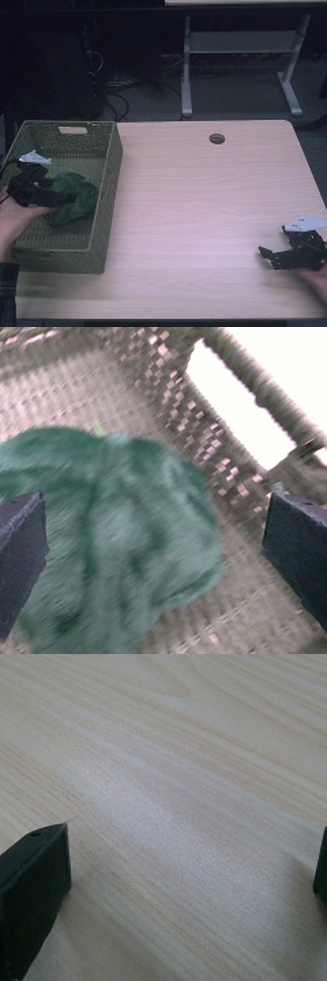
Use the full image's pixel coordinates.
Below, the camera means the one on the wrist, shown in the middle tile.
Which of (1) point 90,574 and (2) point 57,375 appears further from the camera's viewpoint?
(2) point 57,375

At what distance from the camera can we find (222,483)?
0.705ft

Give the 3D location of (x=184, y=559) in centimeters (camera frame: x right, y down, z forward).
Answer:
(1.2, 4.0, 17.5)

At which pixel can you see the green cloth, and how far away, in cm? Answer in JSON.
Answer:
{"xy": [113, 525], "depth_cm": 16.1}

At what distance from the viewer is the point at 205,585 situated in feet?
0.617

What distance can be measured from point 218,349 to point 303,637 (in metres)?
0.189

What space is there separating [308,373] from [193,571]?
0.246 m

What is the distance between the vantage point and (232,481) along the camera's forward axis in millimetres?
204

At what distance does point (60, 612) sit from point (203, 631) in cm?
9.8

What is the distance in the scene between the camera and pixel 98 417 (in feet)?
0.807

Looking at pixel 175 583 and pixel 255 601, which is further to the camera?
pixel 255 601

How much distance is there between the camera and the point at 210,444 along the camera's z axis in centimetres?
20.5

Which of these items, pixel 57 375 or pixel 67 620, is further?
pixel 57 375

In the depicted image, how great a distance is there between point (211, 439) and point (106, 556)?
0.103 meters

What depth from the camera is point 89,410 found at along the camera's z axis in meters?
0.247

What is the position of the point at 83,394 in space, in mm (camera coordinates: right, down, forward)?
(-70, -85, 253)

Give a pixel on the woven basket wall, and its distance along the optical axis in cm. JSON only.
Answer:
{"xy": [166, 402], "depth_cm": 22.8}

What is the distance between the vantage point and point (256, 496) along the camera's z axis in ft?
0.618

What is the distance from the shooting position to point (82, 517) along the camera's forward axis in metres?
0.164
